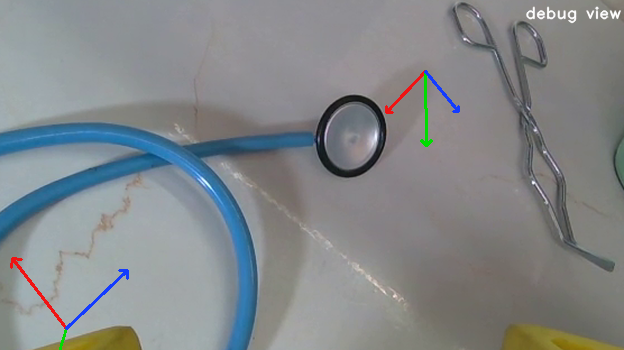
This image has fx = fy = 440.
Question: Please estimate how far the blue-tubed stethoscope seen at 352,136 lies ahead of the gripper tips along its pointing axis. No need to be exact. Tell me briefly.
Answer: 6 in in the pointing direction.

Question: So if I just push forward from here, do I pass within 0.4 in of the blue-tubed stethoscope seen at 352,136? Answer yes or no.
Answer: No

